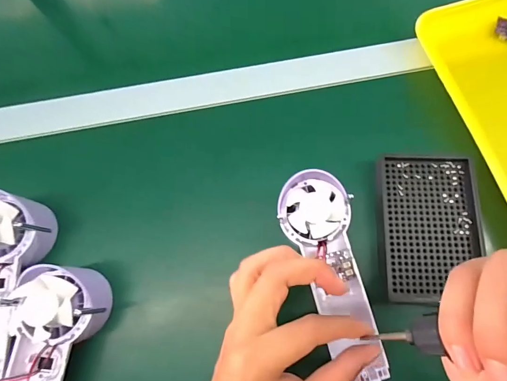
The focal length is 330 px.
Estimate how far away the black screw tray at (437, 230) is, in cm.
30.8
